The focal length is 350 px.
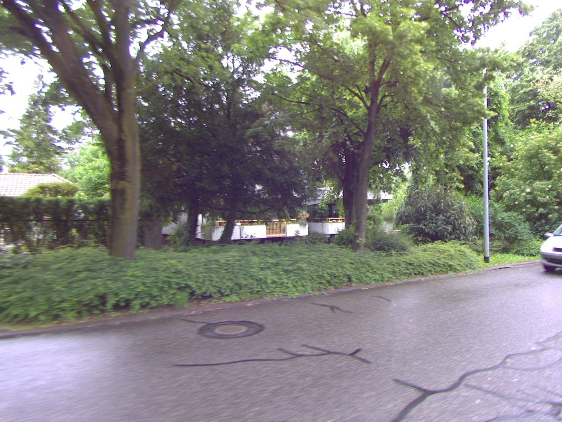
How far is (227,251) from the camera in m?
7.67

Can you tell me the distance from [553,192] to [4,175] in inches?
1312

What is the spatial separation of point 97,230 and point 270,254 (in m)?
5.31

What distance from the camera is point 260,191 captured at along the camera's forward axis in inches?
546

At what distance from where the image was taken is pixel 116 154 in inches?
250

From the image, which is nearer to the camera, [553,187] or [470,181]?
[553,187]

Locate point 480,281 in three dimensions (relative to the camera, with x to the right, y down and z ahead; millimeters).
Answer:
(4859, 1643, 8404)

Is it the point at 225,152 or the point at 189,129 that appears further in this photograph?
the point at 225,152

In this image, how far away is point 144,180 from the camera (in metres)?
11.2

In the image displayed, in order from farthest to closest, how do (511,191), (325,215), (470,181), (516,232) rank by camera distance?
(325,215) > (470,181) > (511,191) > (516,232)

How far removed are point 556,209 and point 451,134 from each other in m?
9.20

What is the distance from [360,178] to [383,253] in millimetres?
2422

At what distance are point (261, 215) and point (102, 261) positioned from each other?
1215 cm

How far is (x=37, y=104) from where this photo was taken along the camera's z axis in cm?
721

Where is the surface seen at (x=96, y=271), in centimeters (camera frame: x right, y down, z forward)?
(-331, 103, 619)

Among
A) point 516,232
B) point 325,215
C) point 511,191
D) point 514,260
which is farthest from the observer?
point 325,215

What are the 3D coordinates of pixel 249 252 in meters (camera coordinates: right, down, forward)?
(-0.76, 0.94, 8.21)

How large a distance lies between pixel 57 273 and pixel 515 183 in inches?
728

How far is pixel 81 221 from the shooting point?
990 cm

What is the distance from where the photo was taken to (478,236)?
14.5 m

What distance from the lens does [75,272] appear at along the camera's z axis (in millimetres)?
6070

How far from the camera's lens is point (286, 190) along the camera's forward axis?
13.2 m

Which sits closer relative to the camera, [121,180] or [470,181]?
[121,180]
